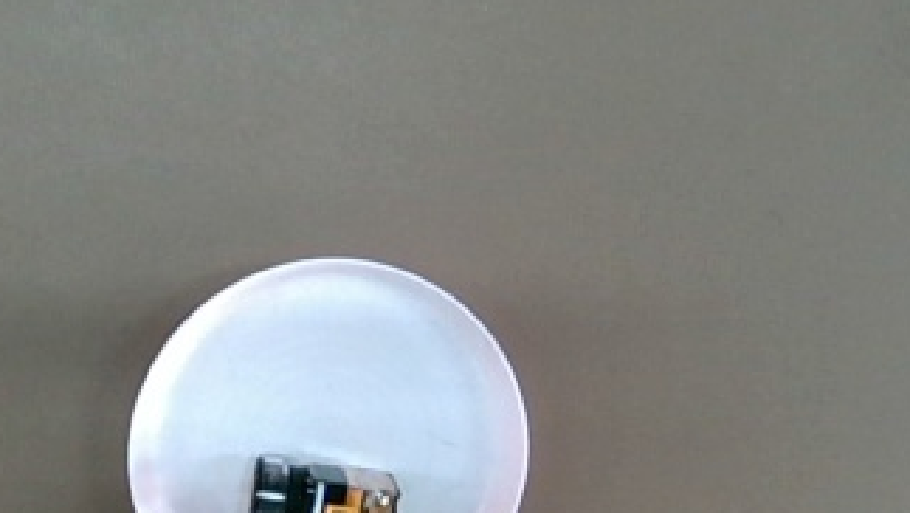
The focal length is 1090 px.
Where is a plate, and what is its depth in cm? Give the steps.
Location: (347, 362)
Endpoints: (128, 452), (528, 452)
Apparent size = 528 - 128 = 400 px
Actual size: about 18.6 cm
Depth = focal length * actual size / apparent size = 1090 * 18.6 / 400 = 50.7 cm
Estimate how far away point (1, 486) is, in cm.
51.2
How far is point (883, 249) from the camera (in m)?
0.521
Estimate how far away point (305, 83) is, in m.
0.482
